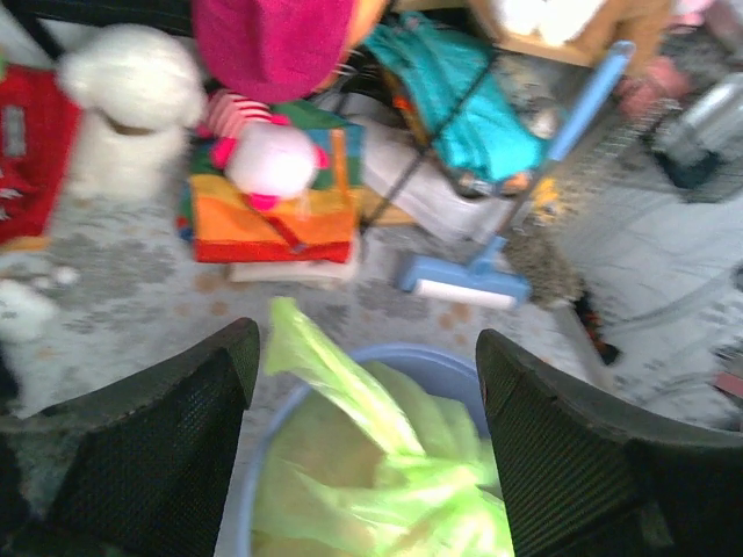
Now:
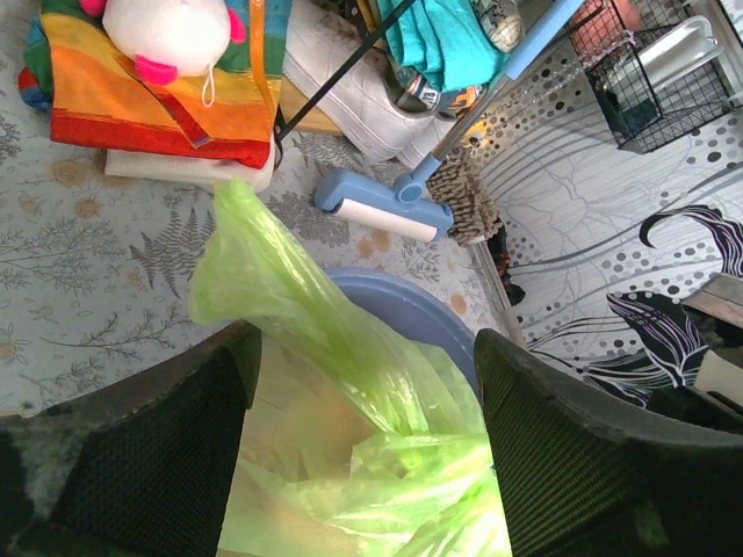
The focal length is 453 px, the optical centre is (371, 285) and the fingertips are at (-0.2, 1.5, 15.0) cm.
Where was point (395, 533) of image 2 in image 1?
[394, 525]
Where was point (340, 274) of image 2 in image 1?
[391, 347]
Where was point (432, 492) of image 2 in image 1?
[421, 495]
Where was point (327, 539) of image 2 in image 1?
[350, 525]
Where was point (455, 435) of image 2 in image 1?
[448, 460]
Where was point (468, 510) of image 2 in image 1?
[452, 513]
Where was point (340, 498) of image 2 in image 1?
[358, 498]
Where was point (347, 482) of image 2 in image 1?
[368, 490]
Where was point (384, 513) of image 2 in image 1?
[387, 510]
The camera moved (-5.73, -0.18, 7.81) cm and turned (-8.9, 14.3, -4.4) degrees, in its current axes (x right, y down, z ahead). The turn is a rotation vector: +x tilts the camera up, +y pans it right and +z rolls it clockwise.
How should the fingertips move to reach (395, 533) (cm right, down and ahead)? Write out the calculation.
Match in image 1: (394, 525)
Lens distortion: small
Without the rotation = (394, 525) rotated by (8.9, -14.3, 4.4) degrees = (267, 442)
Disparity in x = 267 − 395 = -128 px
Pixels from centre = 267 − 371 = -104 px
Depth = (focal length × move right − pixels from centre × move ahead) ÷ disparity = (453 × (-5.73) − (-104) × 7.81) ÷ (-128) = (-2595.69 − (-812.24)) ÷ (-128) = -1783.45 ÷ (-128) = 13.9 cm
Right of the camera = (x − centre x) × depth ÷ focal length = (395 − 371) × 13.9 ÷ 453 = 0.7 cm
Down from the camera = (y − centre y) × depth ÷ focal length = (533 − 285) × 13.9 ÷ 453 = 7.6 cm
From the fingertips = (right, down, depth) − fingertips = (0.7, 7.6, 13.9) − (-0.2, 1.5, 15.0) = (0.9, 6.1, -1.1) cm
If I closed now, would that point be between the fingertips? no
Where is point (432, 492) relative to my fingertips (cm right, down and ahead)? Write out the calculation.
Match in image 1: (421, 495)
Lens distortion: small
Without the rotation = (421, 495) rotated by (8.9, -14.3, 4.4) degrees = (295, 414)
Disparity in x = 295 − 432 = -137 px
Pixels from centre = 295 − 371 = -76 px
Depth = (focal length × move right − pixels from centre × move ahead) ÷ disparity = (453 × (-5.73) − (-76) × 7.81) ÷ (-137) = (-2595.69 − (-593.56)) ÷ (-137) = -2002.13 ÷ (-137) = 14.6 cm
Right of the camera = (x − centre x) × depth ÷ focal length = (432 − 371) × 14.6 ÷ 453 = 2.0 cm
Down from the camera = (y − centre y) × depth ÷ focal length = (492 − 285) × 14.6 ÷ 453 = 6.7 cm
From the fingertips = (right, down, depth) − fingertips = (2.0, 6.7, 14.6) − (-0.2, 1.5, 15.0) = (2.2, 5.2, -0.4) cm
If I closed now, would that point be between the fingertips? no
